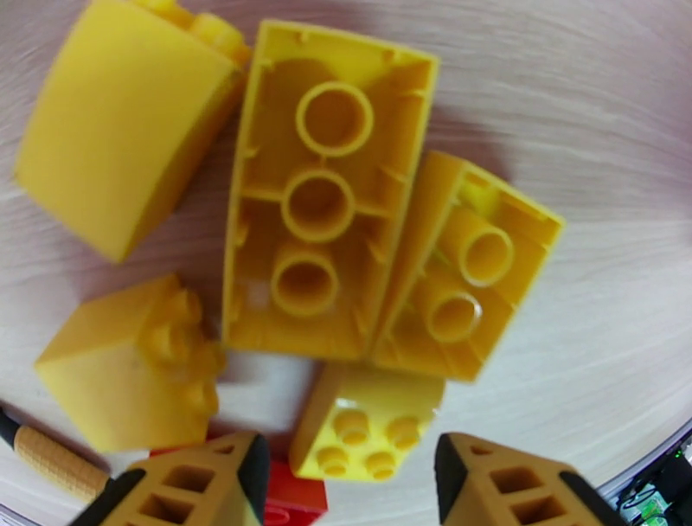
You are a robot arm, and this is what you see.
What's the depth to pixel <322, 196>? No need to be exact. Tell me briefly.
From the lens, pixel <322, 196> is about 0.07 m away.
Measured from the camera, is pixel <590, 458> farther than pixel <512, 408>? Write 1 for yes and 0 for no.
1
How far is pixel <352, 491> beyond pixel <184, 354> as seen from the camera? No need to be exact. Tell me briefly.
From the camera, pixel <352, 491> is more distant than pixel <184, 354> by 0.07 m.
What's the depth to pixel <478, 244>? No need to be exact. Tell me briefly.
Pixel <478, 244> lies at roughly 0.08 m from the camera.
distance camera pixel <399, 453>
No need to be exact. Tell me briefly.
Measured from the camera, pixel <399, 453> is 0.10 m away.
